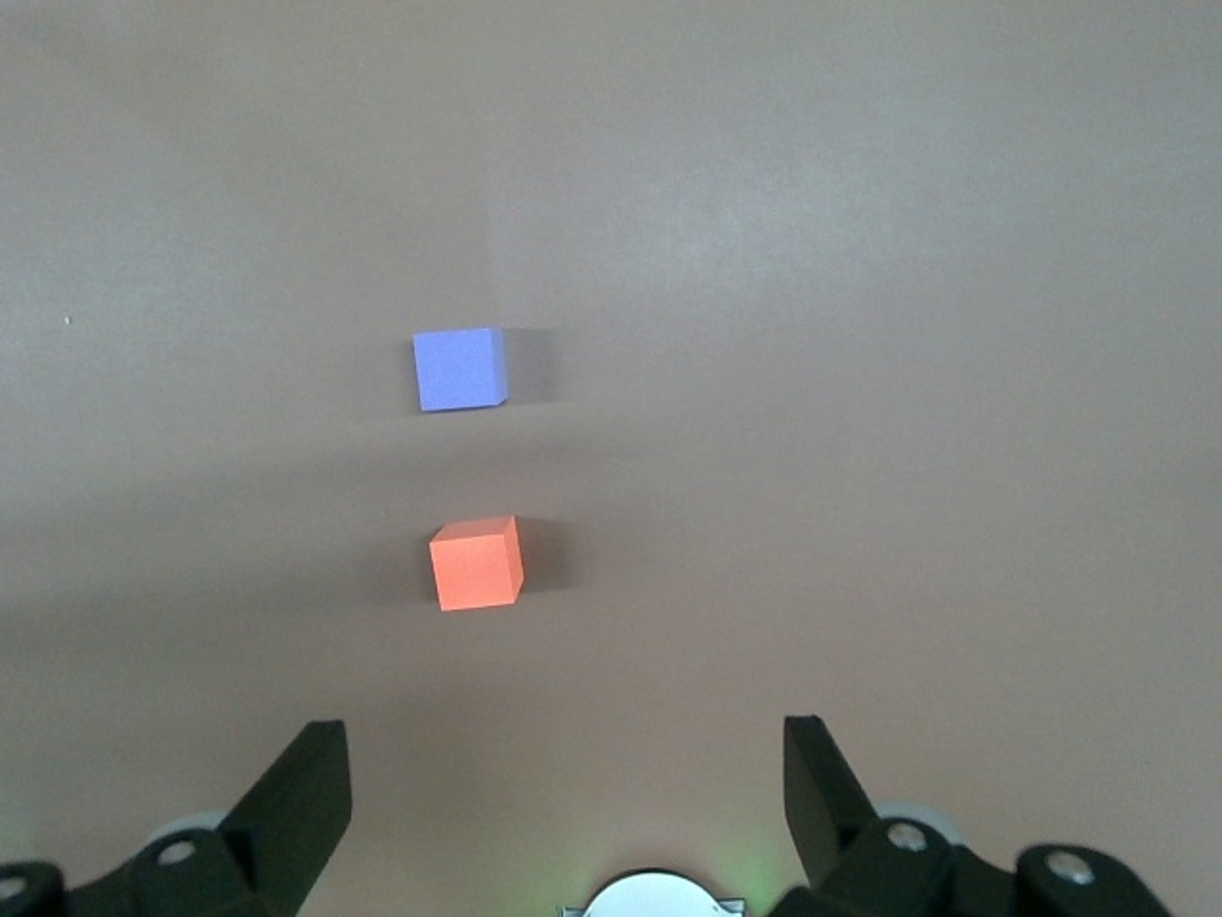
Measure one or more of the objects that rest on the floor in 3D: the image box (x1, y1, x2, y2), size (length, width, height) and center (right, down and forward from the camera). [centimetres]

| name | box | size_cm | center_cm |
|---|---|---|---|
| orange cube | [430, 516, 523, 611] | [7.1, 6.8, 5.8] | [-10.9, 8.4, 63.6] |

